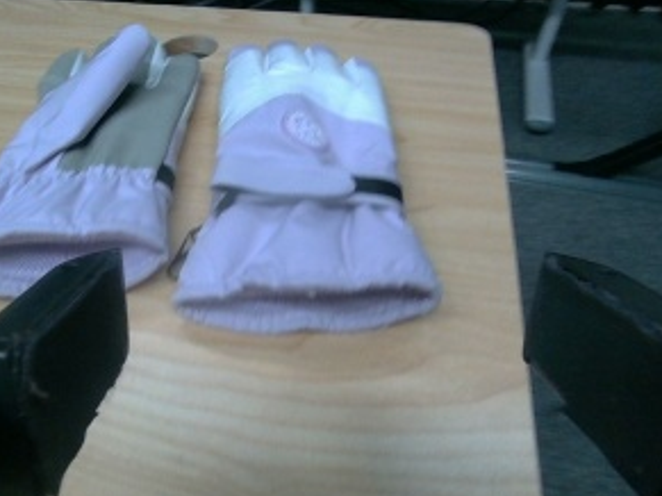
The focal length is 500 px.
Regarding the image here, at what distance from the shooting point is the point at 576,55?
5.583 feet

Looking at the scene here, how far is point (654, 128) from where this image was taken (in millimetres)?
1434

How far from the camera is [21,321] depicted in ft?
0.206

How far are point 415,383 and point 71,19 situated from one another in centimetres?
46.4

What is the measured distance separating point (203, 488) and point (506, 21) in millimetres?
2030

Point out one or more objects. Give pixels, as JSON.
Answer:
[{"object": "coin-like disc", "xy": [189, 46]}]

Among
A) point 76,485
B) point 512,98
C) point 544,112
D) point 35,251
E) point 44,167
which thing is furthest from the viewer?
point 512,98

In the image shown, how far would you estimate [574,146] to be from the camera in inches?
53.42

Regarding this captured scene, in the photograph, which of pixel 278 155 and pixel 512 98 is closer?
pixel 278 155

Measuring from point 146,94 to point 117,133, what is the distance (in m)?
0.054

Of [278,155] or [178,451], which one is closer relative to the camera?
[178,451]

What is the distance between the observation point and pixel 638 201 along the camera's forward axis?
47.98 inches

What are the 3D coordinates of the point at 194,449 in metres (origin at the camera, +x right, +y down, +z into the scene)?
(-0.053, 0.078, 0.186)

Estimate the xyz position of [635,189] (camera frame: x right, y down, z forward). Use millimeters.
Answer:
(711, -136, 1245)

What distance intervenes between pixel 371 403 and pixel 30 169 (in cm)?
21.1

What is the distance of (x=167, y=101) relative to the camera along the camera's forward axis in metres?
0.313

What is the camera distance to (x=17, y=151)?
26.2 cm

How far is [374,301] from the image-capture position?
0.726 ft
